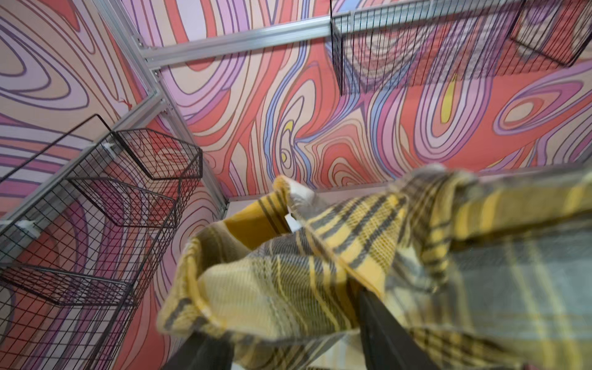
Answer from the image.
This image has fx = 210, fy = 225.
[request] Give the depth of point (x=239, y=59) relative to the camera. In centimetres, please.
[reply] approximately 50.1cm
[request] From the camera, how far is point (x=391, y=31) (centimetres)?
[reply] approximately 45.6cm
[request] Could you work out the distance between point (x=177, y=97) and point (x=79, y=228) (centimetres)?
[reply] approximately 35.7cm
[request] Work out whether point (x=141, y=77) or point (x=68, y=252) is the more distant one.
[reply] point (x=141, y=77)
[request] For this image, is point (x=76, y=99) less than 90cm away from the camera? Write 1 for yes and 0 for no.
[reply] 1
[request] For this image, determine the depth of point (x=79, y=228). In centimetres, please.
[reply] approximately 33.7cm
